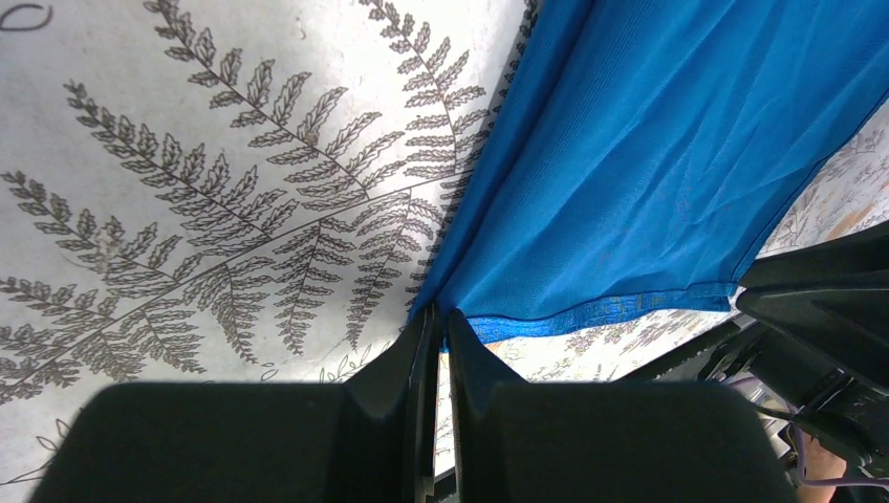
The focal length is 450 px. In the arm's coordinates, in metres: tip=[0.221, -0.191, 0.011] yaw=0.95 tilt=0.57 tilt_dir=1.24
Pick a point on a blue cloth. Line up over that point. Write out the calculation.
Blue cloth: pixel (687, 102)
Spot straight below the gripper: (438, 311)
Offset right in the picture ≈ 0.098 m
Offset up in the picture ≈ 0.052 m
Picture right, in the arm's axes = (cos(yaw), sin(yaw)) = (cos(0.95), sin(0.95)) = (0.582, 0.813)
Picture up, in the arm's axes = (-sin(yaw), cos(yaw)) = (-0.813, 0.582)
Move = offset right × picture right + offset up × picture up = 0.098 × (0.582, 0.813) + 0.052 × (-0.813, 0.582) = (0.015, 0.110) m
Goal = tip + move = (0.221, -0.191) + (0.015, 0.110) = (0.236, -0.081) m
Distance to move = √(0.015² + 0.110²) = 0.111 m
Lined up already (within 0.02 m)? 0.111 ≥ 0.02, so no
